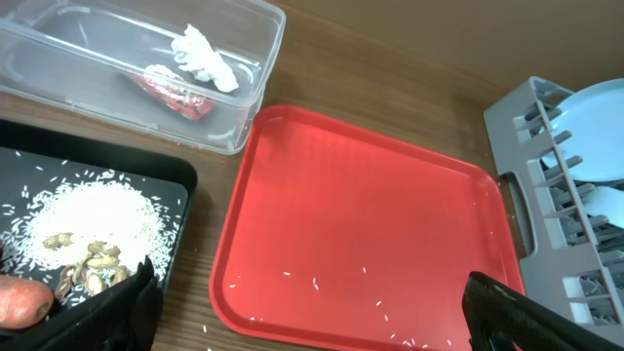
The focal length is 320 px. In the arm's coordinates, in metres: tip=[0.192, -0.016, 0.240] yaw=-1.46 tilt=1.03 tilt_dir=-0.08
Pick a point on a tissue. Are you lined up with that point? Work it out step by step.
Tissue: at (200, 59)
Where the gripper would land if it went straight down: (228, 340)
Gap right in the picture ≈ -0.087 m
Gap up in the picture ≈ 0.327 m
Picture right, in the arm's axes = (cos(yaw), sin(yaw)) = (cos(-1.46), sin(-1.46)) = (0.111, -0.994)
Picture up, in the arm's axes = (-sin(yaw), cos(yaw)) = (0.994, 0.111)
Move = gap right × picture right + gap up × picture up = -0.087 × (0.111, -0.994) + 0.327 × (0.994, 0.111) = (0.315, 0.123) m
Goal = tip + move = (0.192, -0.016) + (0.315, 0.123) = (0.507, 0.107) m
Distance to move = √(0.315² + 0.123²) = 0.338 m
Lined up (within 0.02 m)? 0.338 ≥ 0.02, so no
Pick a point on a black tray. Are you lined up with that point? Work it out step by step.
Black tray: at (46, 146)
Where the gripper would land if it went straight down: (228, 340)
Gap right in the picture ≈ -0.210 m
Gap up in the picture ≈ 0.169 m
Picture right, in the arm's axes = (cos(yaw), sin(yaw)) = (cos(-1.46), sin(-1.46)) = (0.111, -0.994)
Picture up, in the arm's axes = (-sin(yaw), cos(yaw)) = (0.994, 0.111)
Move = gap right × picture right + gap up × picture up = -0.210 × (0.111, -0.994) + 0.169 × (0.994, 0.111) = (0.145, 0.227) m
Goal = tip + move = (0.192, -0.016) + (0.145, 0.227) = (0.337, 0.211) m
Distance to move = √(0.145² + 0.227²) = 0.269 m
Lined up (within 0.02 m)? 0.269 ≥ 0.02, so no
